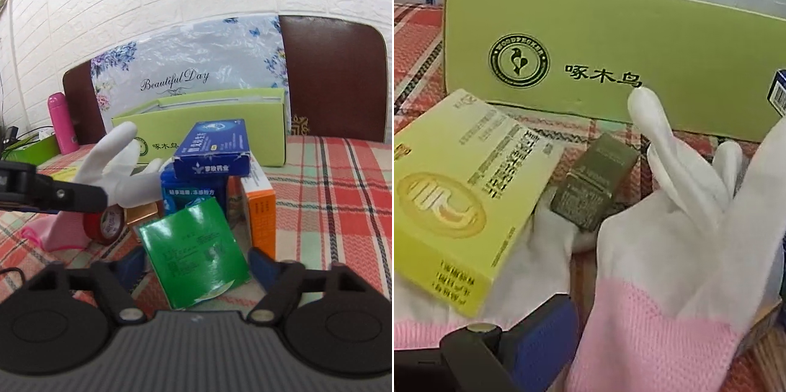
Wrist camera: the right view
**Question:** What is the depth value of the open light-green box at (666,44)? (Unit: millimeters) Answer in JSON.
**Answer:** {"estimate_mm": 292}

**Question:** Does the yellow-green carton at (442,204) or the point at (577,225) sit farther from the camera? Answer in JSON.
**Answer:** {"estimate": "point at (577,225)"}

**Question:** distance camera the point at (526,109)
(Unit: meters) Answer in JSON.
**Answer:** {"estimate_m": 0.326}

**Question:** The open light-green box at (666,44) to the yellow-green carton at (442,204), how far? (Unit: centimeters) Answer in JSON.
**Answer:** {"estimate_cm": 16.4}

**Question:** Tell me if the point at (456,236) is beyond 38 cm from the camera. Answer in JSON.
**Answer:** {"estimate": false}

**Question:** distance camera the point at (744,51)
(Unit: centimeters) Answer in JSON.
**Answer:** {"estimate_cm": 29.2}

